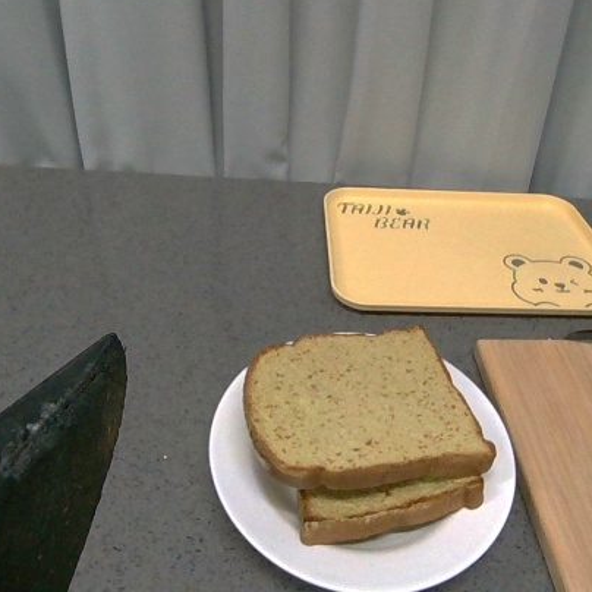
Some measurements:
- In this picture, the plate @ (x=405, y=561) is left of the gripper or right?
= right
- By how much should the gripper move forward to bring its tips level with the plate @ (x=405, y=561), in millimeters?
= 113
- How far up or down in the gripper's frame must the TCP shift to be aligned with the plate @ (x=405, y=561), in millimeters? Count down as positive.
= 245
